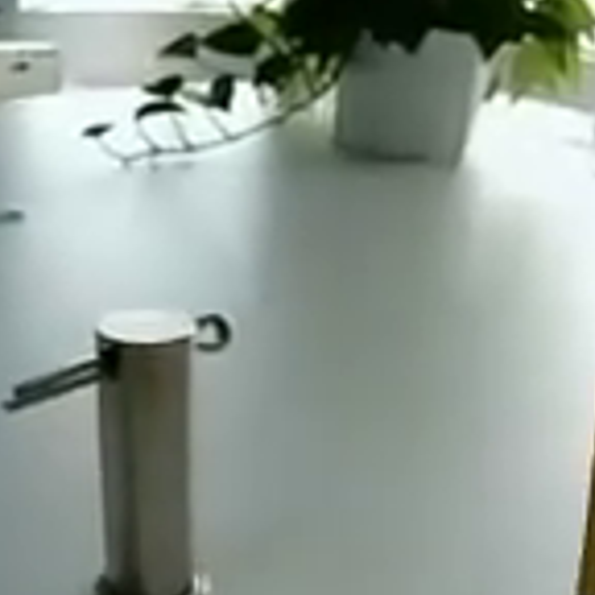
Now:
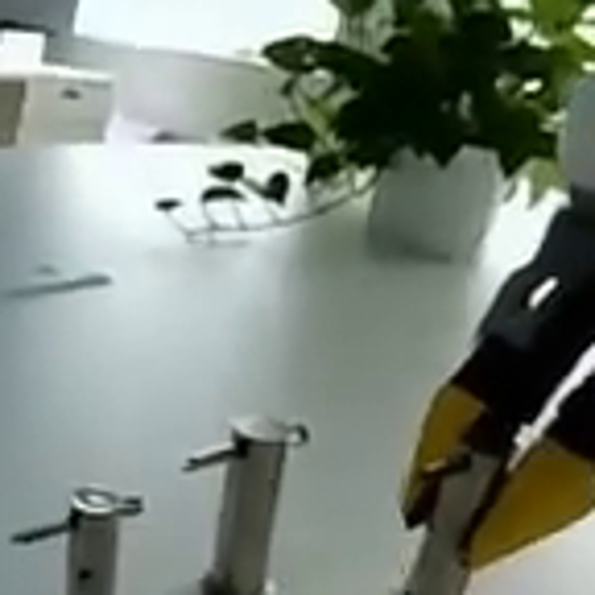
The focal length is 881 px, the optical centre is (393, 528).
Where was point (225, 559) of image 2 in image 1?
[121, 545]
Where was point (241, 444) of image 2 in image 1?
[109, 352]
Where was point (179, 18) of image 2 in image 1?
out of view
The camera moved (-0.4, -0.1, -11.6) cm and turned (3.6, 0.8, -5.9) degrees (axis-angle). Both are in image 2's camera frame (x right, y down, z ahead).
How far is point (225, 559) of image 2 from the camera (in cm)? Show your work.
Same point in image 1: (121, 545)
Lens distortion: too large to triangulate
Depth ≈ 29.3 cm
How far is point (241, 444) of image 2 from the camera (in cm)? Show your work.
Same point in image 1: (109, 352)
Lens distortion: too large to triangulate
Depth ≈ 27.2 cm
